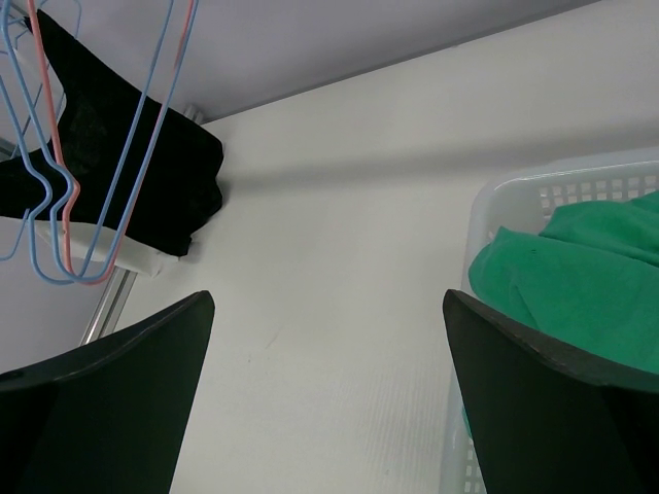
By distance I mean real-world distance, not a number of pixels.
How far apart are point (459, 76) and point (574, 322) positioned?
1.505 ft

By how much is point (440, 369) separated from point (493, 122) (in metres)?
0.313

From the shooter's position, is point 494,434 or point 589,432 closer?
point 589,432

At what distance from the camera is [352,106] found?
66.9 cm

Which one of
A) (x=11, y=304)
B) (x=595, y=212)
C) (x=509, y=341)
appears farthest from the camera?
(x=11, y=304)

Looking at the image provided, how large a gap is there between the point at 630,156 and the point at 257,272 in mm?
483

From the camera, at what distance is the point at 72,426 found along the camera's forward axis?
7.0 cm

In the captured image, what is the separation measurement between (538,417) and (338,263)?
46.4 cm

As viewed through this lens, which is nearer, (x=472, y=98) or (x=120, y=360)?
(x=120, y=360)

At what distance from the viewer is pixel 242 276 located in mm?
644

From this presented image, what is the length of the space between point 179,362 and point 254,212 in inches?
23.26

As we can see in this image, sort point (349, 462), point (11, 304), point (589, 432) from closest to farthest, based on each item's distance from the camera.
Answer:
point (589, 432) → point (349, 462) → point (11, 304)

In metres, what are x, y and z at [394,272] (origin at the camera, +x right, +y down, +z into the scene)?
(0.078, 0.024, 0.492)

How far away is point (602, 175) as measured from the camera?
0.311 meters

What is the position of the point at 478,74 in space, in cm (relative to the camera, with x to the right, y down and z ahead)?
(20.4, -24.6, 55.0)

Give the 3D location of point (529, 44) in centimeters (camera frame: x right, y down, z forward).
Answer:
(26.2, -27.4, 52.4)

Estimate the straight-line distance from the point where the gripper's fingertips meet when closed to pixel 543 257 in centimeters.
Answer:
16.1

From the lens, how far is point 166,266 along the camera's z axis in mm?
778

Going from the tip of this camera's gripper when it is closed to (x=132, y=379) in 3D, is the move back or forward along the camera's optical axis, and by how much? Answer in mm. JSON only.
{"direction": "back", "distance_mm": 59}

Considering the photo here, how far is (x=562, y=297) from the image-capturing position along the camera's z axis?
222 mm

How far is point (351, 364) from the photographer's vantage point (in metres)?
0.471

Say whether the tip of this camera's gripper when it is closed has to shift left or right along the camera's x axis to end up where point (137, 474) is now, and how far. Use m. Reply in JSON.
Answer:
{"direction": "left", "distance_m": 0.044}

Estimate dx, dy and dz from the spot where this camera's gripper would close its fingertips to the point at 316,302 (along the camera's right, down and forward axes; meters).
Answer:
(-0.018, 0.049, 0.389)

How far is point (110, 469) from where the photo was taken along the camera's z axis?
8.3 centimetres

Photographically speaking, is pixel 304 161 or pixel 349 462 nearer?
pixel 349 462

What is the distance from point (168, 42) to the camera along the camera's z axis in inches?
30.55

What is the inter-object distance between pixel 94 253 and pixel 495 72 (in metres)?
0.716
